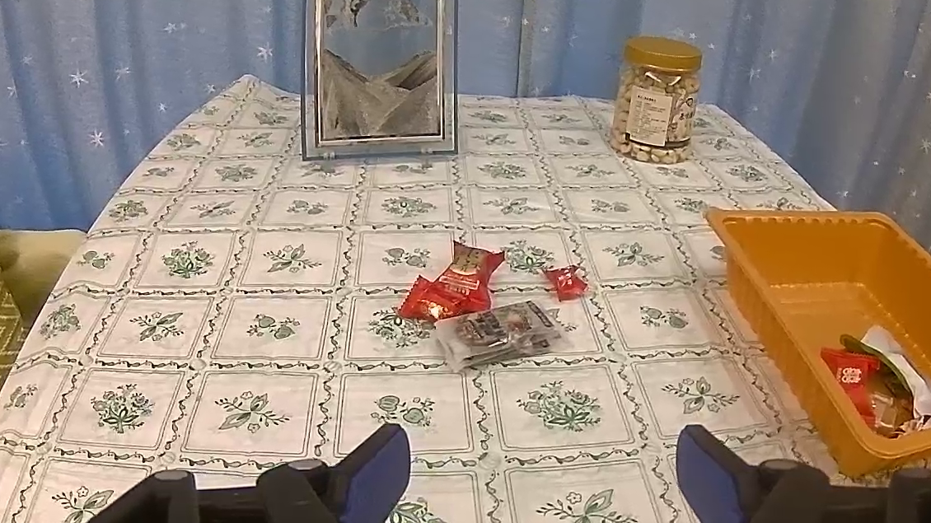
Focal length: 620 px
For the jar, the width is 9.4 cm.
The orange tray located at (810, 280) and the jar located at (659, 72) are 30.1 cm apart.
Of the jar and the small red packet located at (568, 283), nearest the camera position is the small red packet.
